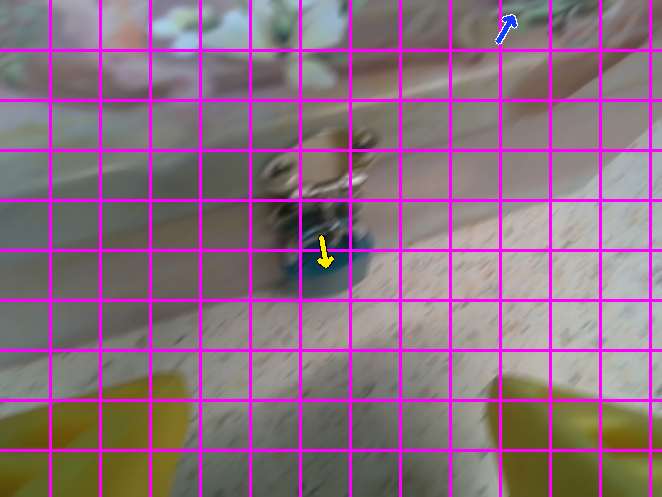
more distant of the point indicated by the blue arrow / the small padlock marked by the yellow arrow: the small padlock marked by the yellow arrow
